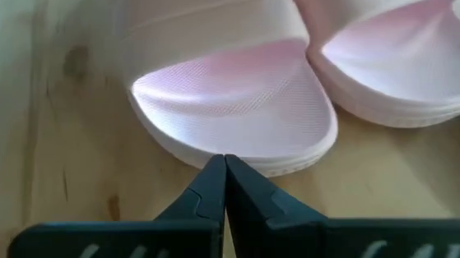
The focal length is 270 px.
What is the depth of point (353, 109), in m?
0.139
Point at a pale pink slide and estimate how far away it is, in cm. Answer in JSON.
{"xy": [228, 97], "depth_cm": 13.5}
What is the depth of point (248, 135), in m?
0.126
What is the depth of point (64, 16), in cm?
20.3
